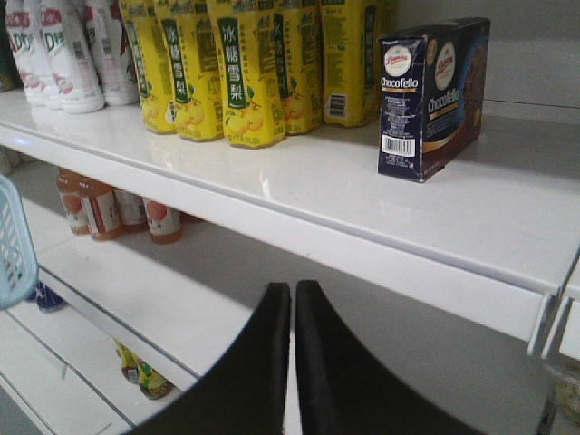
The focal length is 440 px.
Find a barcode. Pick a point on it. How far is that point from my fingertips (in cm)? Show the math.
Where the fingertips would meet: at (291, 312), depth: about 12.0 cm
Barcode: at (393, 145), depth: about 37.4 cm
Ahead = object depth - fingertip depth = 37.4 - 12.0 = 25.4 cm
Right of the fingertips: about 8.7 cm
Down from the fingertips: about -7.8 cm
Distance = sqrt(ahead^2 + right^2 + down^2) = sqrt(25.4^2 + 8.7^2 + (-7.8)^2) = 28.0 cm
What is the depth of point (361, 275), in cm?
31.0
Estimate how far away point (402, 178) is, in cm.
38.3
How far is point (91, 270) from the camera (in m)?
0.85
